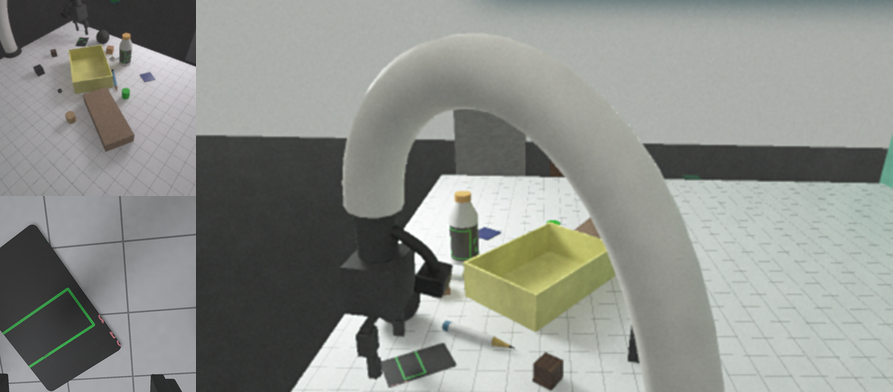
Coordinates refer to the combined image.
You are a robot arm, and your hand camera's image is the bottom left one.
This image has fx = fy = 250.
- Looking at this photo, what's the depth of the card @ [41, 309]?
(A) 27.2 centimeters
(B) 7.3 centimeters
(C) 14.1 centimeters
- (C) 14.1 centimeters
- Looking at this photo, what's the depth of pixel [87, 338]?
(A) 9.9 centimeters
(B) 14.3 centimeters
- (B) 14.3 centimeters
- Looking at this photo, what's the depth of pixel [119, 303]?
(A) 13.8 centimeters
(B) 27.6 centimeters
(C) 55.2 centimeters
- (A) 13.8 centimeters
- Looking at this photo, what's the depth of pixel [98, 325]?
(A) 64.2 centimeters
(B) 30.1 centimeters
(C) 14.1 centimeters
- (C) 14.1 centimeters
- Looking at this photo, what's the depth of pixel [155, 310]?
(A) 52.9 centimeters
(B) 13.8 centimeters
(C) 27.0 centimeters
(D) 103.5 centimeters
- (B) 13.8 centimeters
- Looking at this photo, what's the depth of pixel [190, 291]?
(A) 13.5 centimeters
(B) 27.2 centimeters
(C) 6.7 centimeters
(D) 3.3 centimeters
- (A) 13.5 centimeters
